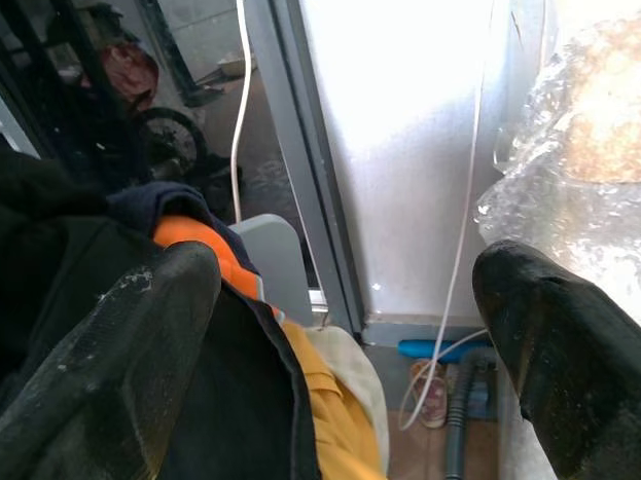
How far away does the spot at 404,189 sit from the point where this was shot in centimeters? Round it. It's roughly 84cm from the lens.
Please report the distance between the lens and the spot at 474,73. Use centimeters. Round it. Around 68cm.
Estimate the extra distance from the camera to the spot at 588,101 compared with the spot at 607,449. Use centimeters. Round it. Around 12cm, I think.
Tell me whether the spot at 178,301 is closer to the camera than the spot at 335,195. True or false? true
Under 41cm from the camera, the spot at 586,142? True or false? true
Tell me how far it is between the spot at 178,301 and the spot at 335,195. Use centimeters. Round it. The distance is about 80cm.
